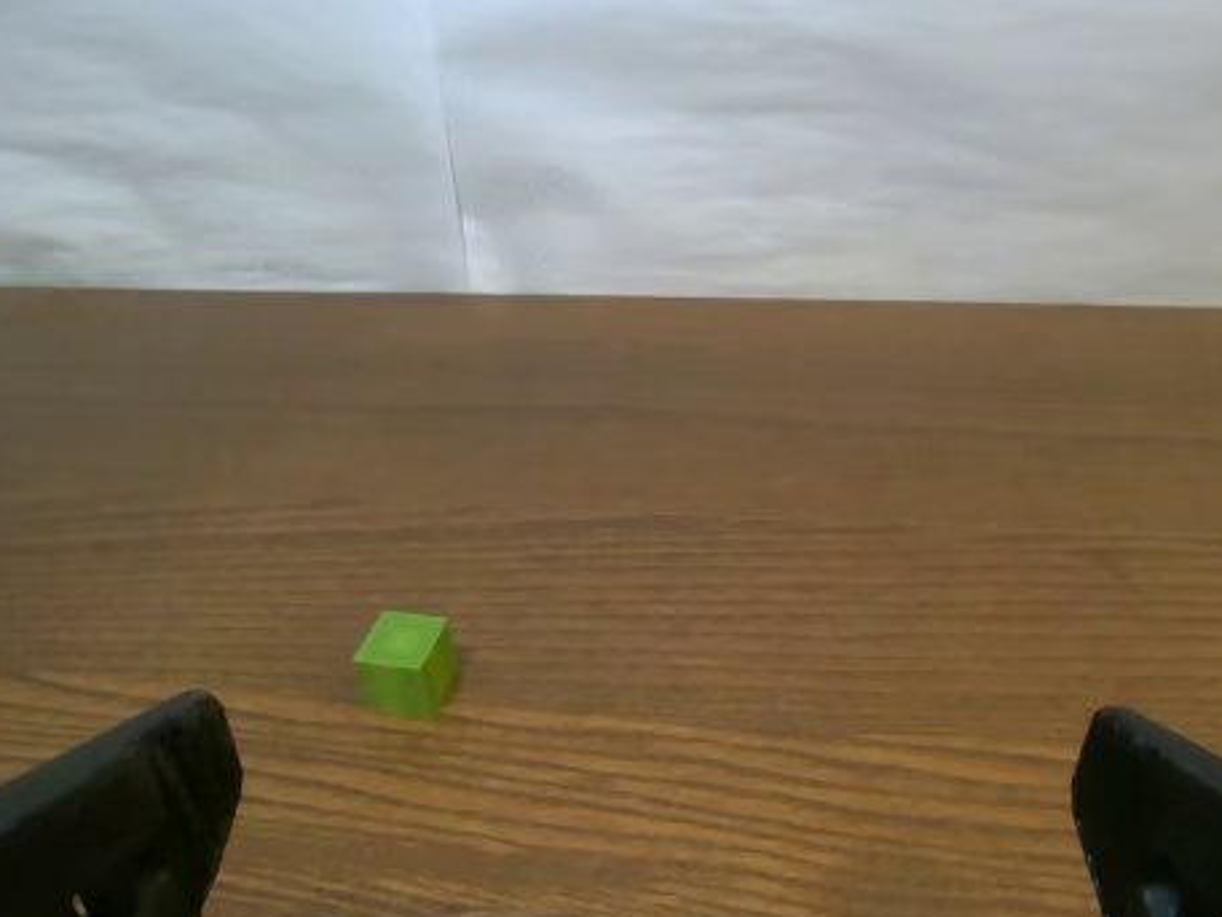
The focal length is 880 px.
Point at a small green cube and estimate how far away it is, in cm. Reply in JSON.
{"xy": [405, 658], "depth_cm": 31.4}
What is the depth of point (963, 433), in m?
0.47
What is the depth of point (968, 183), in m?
0.57
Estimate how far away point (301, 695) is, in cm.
33.2
